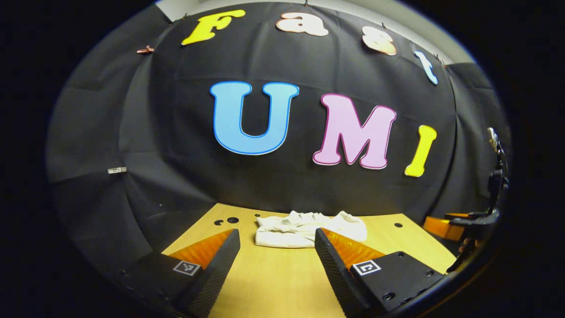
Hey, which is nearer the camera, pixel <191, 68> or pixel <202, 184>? pixel <191, 68>
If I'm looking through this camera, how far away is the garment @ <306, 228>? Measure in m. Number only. 0.599
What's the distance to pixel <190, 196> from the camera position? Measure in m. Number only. 0.680
